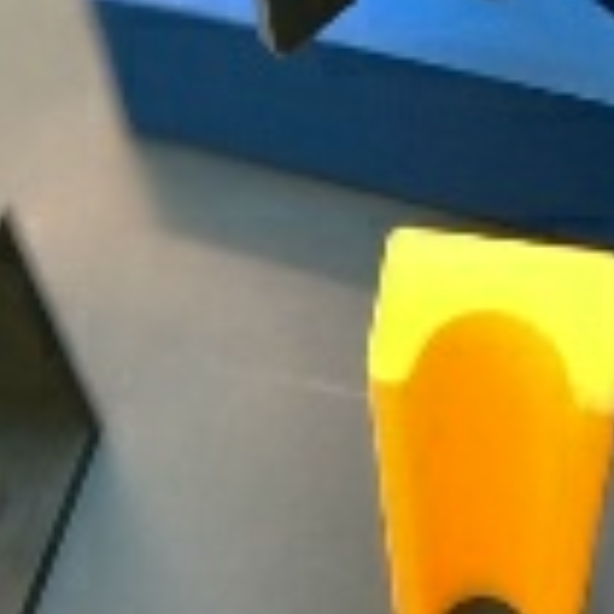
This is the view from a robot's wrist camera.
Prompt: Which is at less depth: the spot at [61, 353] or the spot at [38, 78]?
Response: The spot at [61, 353]

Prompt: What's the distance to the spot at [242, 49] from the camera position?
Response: 31.2 centimeters

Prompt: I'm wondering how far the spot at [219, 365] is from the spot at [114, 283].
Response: 4.8 centimeters

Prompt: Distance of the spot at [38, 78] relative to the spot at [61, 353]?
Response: 14.1 centimeters

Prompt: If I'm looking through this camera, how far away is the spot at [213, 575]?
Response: 26.9 centimeters

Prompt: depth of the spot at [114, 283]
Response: 32.7 centimeters

